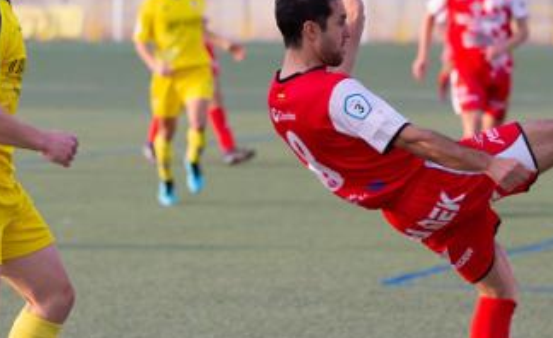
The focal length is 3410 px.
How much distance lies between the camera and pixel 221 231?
24343mm

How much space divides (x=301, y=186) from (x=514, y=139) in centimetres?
1833

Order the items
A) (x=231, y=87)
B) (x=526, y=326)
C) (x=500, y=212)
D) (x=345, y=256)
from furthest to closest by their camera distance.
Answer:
(x=231, y=87) > (x=500, y=212) > (x=345, y=256) > (x=526, y=326)

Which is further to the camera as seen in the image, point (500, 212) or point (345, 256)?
point (500, 212)

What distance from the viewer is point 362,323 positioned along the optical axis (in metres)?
17.4

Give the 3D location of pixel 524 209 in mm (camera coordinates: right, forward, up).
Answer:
(1977, 27093, -319)

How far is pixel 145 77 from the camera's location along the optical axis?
206ft

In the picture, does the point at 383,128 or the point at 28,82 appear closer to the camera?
the point at 383,128

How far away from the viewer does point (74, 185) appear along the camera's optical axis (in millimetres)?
29806

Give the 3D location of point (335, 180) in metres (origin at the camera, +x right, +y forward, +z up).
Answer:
(0.21, 12.00, -0.04)

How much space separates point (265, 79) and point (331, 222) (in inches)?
1447

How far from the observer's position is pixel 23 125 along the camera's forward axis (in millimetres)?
10897

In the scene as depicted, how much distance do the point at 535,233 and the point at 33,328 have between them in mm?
12506

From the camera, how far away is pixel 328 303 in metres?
18.5

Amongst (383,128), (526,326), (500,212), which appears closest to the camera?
(383,128)

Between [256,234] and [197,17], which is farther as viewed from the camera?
[197,17]

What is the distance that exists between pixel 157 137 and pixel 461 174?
52.1 ft

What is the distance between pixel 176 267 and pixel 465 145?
999 centimetres

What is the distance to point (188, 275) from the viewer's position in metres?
20.5

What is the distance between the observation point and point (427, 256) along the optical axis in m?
21.9

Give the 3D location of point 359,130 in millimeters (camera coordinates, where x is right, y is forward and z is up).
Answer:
(272, 11209, 126)

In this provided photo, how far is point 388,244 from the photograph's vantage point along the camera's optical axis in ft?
75.5

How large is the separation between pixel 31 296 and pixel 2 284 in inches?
308
